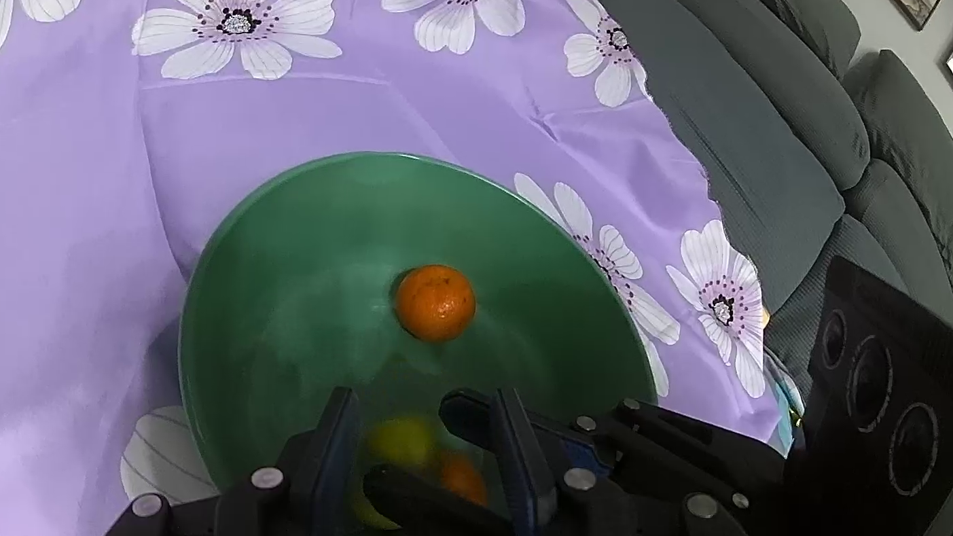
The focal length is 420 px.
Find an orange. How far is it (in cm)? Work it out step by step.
Pixel: (435, 297)
Endpoints: (394, 303), (475, 303)
Apparent size = 475 - 394 = 81 px
Physical size ≈ 4.4 cm
Depth = focal length · physical size / apparent size = 420 · 4.4 / 81 = 22.8 cm
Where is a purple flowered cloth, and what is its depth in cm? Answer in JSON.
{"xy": [122, 39], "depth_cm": 25.9}
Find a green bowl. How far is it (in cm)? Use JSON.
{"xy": [288, 315], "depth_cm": 19.5}
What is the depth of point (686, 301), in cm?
46.2
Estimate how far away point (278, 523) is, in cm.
6.9
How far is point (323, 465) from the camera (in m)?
0.08
